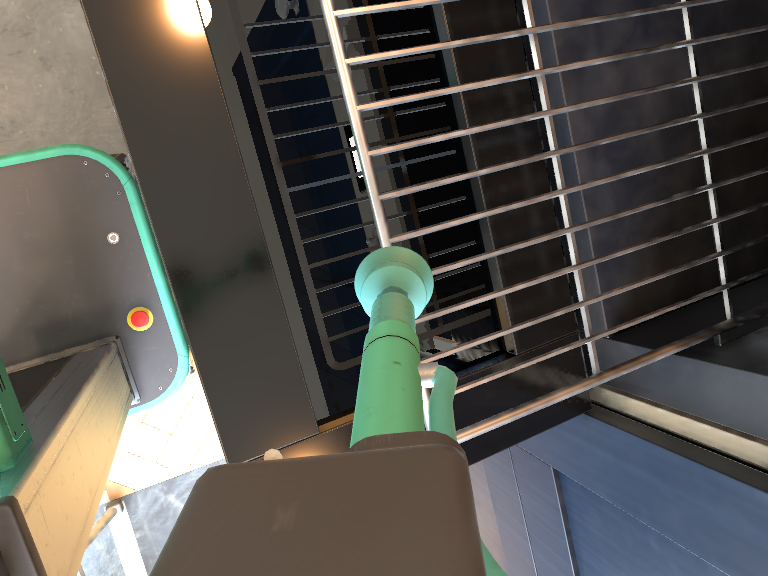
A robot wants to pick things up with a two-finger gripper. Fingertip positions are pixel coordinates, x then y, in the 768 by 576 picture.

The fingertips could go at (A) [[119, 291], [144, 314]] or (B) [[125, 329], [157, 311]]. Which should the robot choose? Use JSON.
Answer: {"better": "B", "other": "finger_hits_object"}

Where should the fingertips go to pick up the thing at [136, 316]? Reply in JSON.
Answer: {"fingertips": [[126, 312], [154, 324]]}

